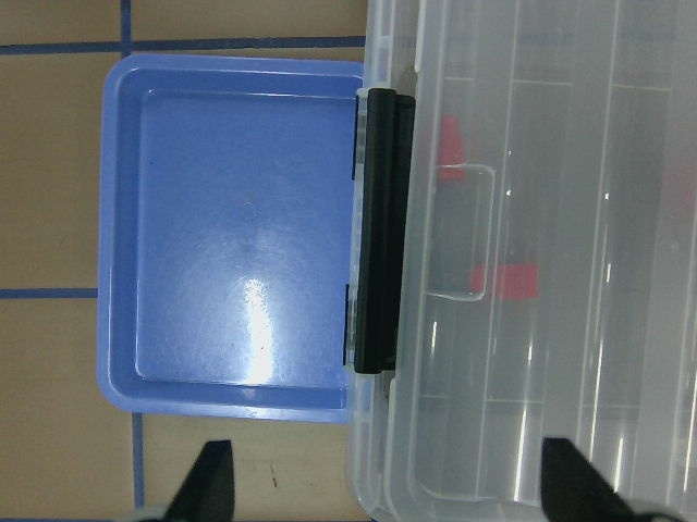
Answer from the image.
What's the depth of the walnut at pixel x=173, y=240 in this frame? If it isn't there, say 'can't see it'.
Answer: can't see it
Can you measure the tray at pixel x=240, y=239 to the spot at pixel x=212, y=29? If it isn't there, say 'can't see it'.
Answer: ~20.1 centimetres
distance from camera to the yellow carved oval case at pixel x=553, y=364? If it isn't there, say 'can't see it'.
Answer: can't see it
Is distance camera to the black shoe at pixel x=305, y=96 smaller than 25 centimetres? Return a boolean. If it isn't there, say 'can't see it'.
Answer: can't see it
